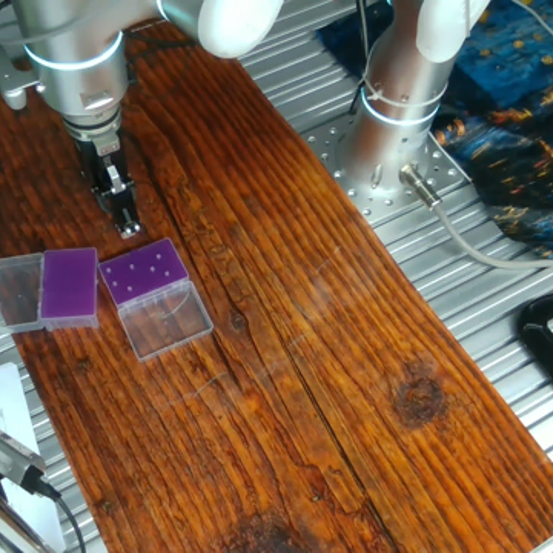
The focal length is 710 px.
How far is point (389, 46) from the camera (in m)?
1.018
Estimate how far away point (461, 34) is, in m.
0.978
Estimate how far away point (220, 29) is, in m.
0.652
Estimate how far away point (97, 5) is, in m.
0.663
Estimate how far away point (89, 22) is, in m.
0.673
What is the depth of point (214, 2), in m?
0.638
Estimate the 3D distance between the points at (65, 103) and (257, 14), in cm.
23.0
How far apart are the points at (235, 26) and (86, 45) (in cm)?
15.0
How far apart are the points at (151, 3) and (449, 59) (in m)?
0.512
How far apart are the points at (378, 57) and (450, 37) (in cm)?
11.6
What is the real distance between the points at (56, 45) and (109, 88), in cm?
8.5
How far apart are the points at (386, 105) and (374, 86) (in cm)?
3.4
